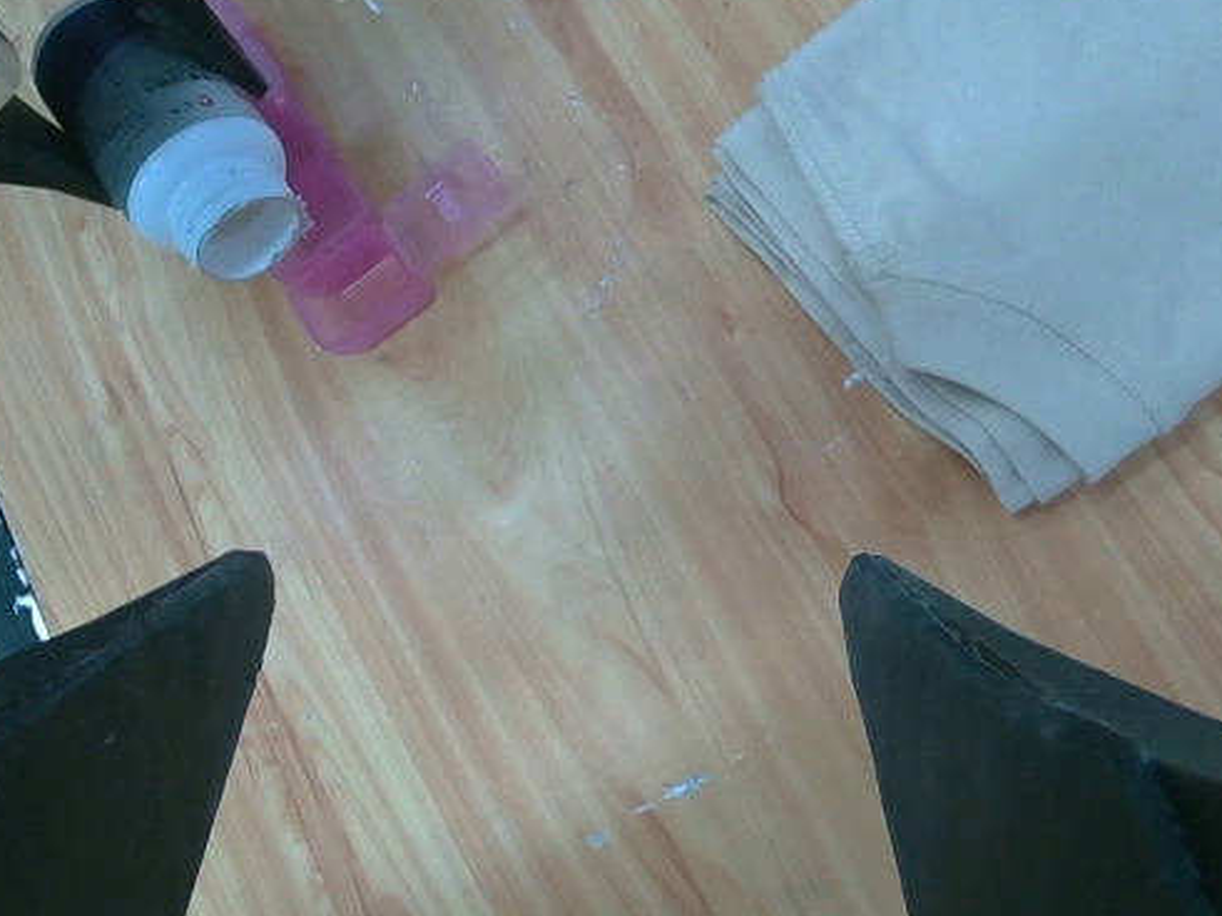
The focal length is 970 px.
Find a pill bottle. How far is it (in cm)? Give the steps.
Position in the image: (185, 155)
Endpoints: (52, 22), (284, 254)
Size in pixels = √((284 − 52)² + (254 − 22)²) = 328 px
True size ≈ 9.2 cm
Depth = focal length × true size ÷ size in pixels = 970 × 9.2 ÷ 328 = 27.2 cm
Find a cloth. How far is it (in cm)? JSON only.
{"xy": [1091, 148], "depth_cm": 26.4}
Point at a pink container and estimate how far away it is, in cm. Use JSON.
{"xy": [357, 275], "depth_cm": 33.0}
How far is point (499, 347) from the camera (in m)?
0.323
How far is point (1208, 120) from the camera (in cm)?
26.0
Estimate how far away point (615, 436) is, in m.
0.310
